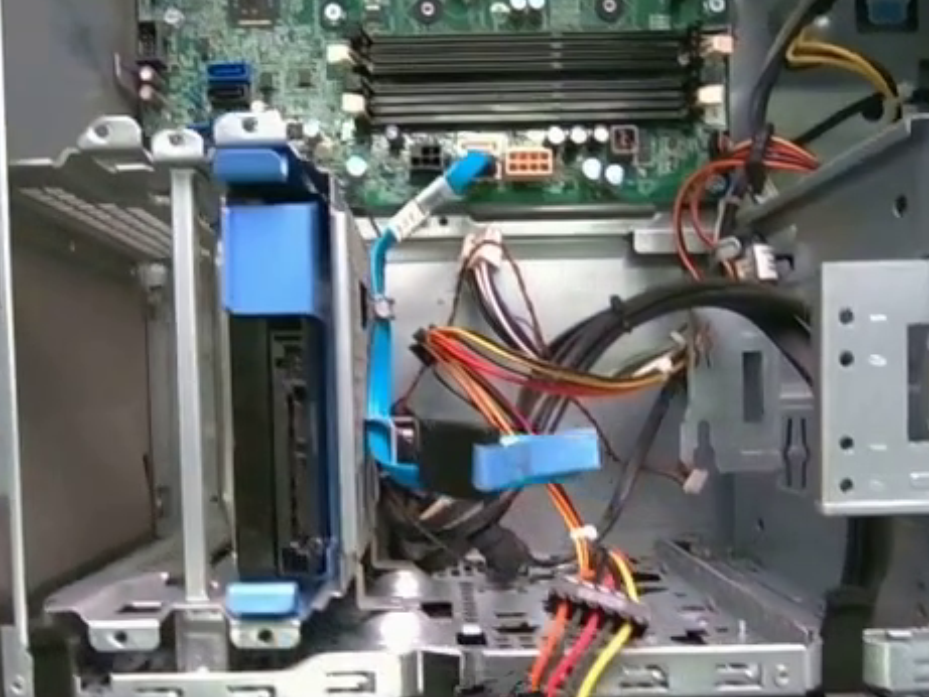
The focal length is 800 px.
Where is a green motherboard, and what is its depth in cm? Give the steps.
Position in the image: (402, 51)
Edge pixels: (142, 74), (724, 74)
Apparent size = 724 - 142 = 582 px
Actual size: about 22.9 cm
Distance = focal length * actual size / apparent size = 800 * 22.9 / 582 = 31.5 cm
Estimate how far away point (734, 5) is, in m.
0.333
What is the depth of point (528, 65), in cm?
32.0
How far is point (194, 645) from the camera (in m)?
0.198
